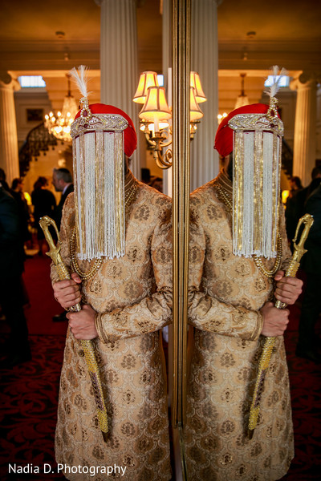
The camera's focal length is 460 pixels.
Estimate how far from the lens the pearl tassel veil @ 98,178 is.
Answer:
That's 1.58 m.
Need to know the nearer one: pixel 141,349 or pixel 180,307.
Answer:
Pixel 180,307 is nearer the lens.
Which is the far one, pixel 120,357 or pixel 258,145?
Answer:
Pixel 120,357 is deeper.
